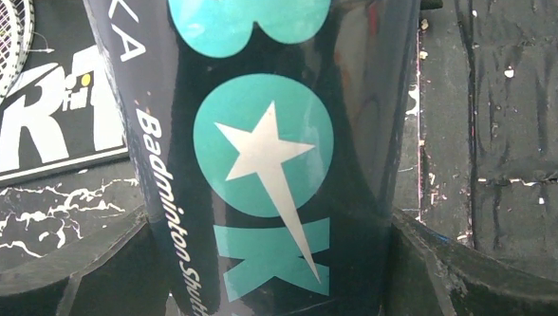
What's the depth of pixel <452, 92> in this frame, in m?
0.305 metres
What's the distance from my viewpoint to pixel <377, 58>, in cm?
7.3 centimetres
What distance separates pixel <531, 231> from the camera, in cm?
26.6 centimetres
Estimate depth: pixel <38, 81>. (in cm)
39.6 centimetres
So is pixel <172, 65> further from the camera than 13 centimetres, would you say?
no
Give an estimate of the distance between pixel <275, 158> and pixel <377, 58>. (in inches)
1.0 inches
